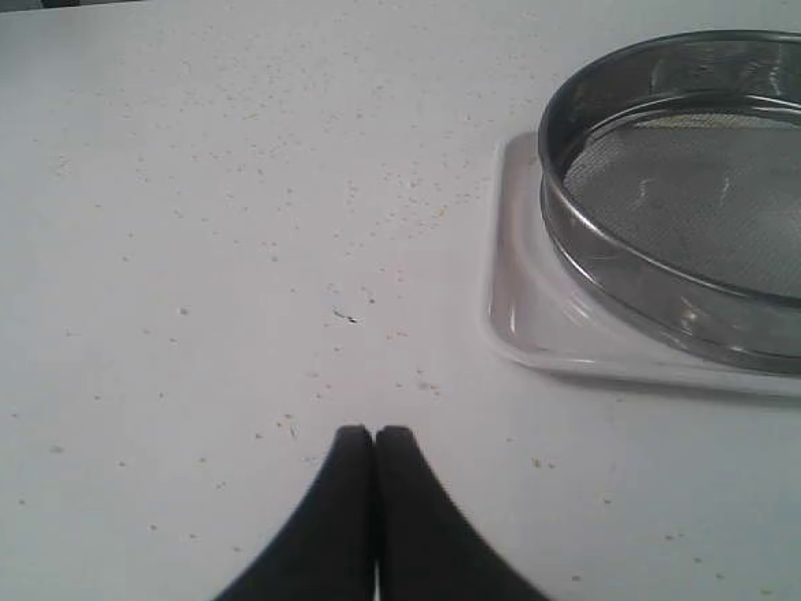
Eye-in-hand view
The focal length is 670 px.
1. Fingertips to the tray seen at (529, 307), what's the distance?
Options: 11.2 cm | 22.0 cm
22.0 cm
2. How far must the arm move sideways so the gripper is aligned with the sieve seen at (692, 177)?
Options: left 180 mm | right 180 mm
right 180 mm
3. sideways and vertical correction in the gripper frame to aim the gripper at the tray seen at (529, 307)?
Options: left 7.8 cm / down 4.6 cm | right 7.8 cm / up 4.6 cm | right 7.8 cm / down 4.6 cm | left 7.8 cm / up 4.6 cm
right 7.8 cm / down 4.6 cm
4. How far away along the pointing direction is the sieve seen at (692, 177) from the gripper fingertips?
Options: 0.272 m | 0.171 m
0.272 m
